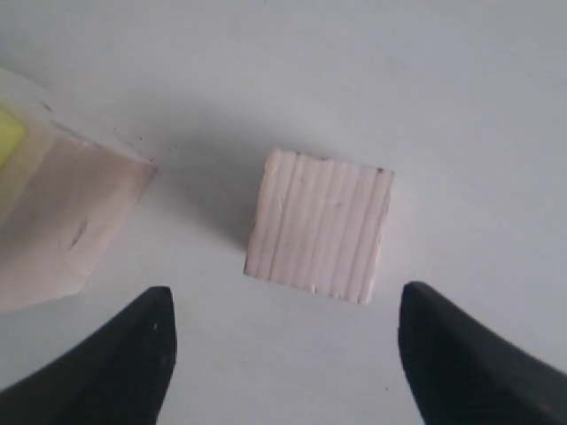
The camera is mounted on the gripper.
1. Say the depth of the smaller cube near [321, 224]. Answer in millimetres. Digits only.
161
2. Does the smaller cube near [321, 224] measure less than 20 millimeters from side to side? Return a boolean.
false
